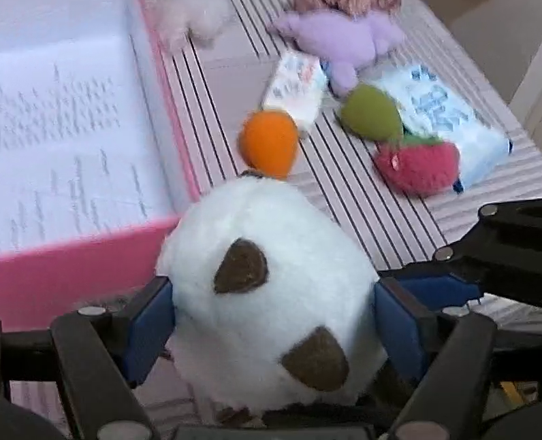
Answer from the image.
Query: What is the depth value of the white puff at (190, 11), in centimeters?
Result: Roughly 40.4 centimeters.
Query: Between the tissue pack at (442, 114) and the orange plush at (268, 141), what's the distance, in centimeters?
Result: Roughly 15.6 centimeters.
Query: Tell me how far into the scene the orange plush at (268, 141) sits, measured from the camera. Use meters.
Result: Roughly 0.339 meters.
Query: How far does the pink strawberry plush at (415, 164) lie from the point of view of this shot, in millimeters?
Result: Roughly 332 millimeters.
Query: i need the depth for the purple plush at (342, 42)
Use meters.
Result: Roughly 0.409 meters.
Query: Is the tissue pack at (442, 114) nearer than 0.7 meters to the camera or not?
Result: Yes.
